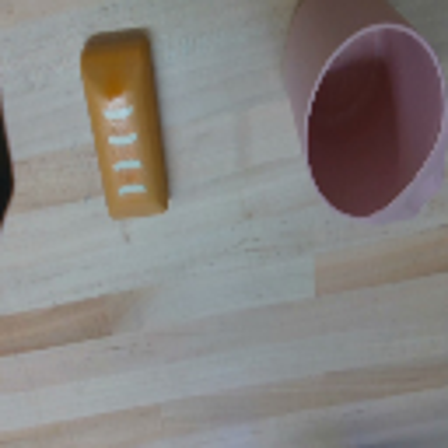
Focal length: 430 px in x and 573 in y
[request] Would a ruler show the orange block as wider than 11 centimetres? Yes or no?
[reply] No
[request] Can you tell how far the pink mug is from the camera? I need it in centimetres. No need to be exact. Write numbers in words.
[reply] Thirty-one centimetres
